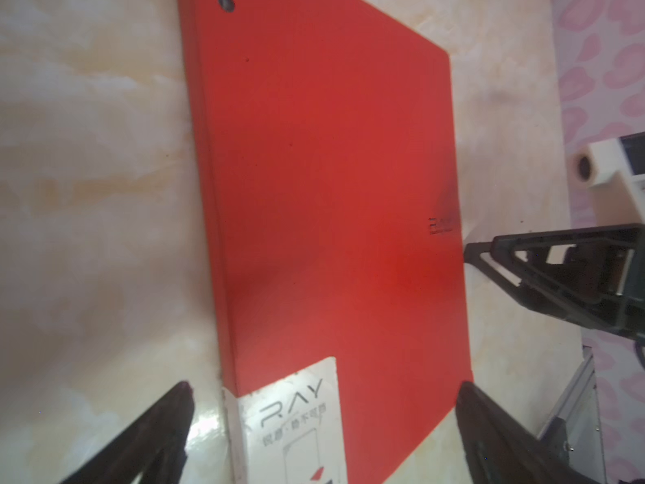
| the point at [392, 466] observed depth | 19.2 centimetres |
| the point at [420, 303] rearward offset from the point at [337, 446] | 5.8 centimetres |
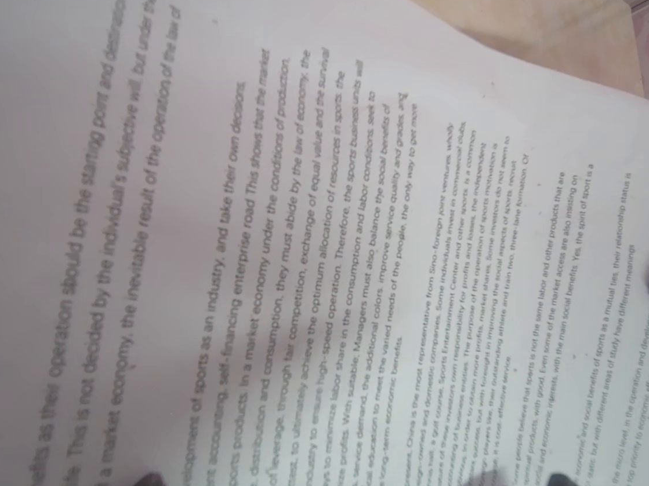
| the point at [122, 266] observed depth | 9.9 centimetres |
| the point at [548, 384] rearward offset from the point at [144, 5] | 5.1 centimetres |
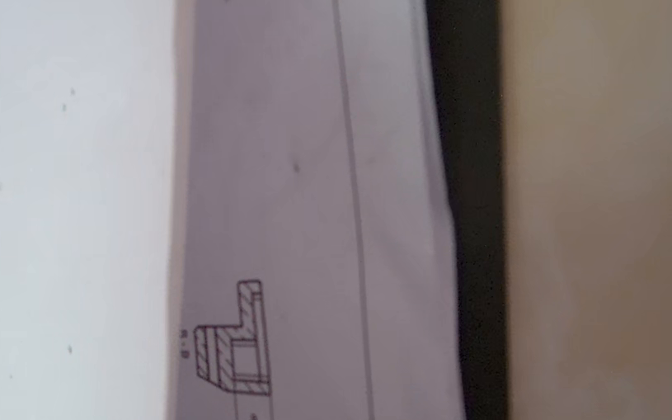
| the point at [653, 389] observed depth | 8.7 centimetres |
